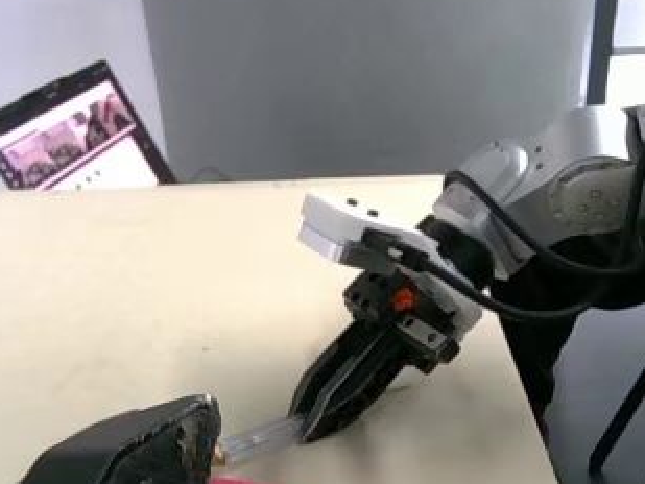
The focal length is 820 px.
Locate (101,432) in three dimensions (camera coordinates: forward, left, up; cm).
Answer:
(8.5, 2.2, -2.0)

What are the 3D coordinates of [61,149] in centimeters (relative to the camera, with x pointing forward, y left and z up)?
(102.5, 30.2, 10.6)

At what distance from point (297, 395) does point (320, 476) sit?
0.053 m

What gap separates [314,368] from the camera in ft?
1.426

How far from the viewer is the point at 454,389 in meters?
0.451

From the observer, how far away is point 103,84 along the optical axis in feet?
3.691

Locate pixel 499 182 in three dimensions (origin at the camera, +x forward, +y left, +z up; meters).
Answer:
(0.432, -0.094, 0.031)

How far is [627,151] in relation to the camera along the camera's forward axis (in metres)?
0.403

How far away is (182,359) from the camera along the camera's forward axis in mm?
497

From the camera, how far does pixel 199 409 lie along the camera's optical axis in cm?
10.1

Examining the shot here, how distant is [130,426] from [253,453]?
34.1cm

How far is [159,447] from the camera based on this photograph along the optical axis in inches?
3.40

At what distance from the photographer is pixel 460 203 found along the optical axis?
43.7 cm

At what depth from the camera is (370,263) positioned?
39.5 centimetres

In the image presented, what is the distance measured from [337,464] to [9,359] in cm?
22.7
